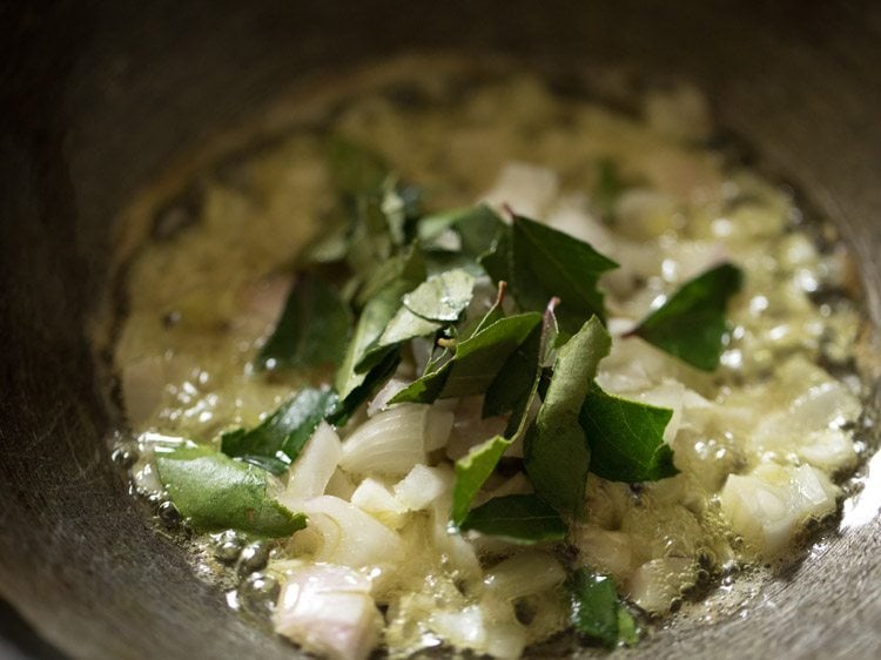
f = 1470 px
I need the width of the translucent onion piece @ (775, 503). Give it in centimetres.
1.5 centimeters

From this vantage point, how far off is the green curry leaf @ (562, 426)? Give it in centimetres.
24.0 centimeters

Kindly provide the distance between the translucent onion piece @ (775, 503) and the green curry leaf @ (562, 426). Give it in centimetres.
4.2 centimeters

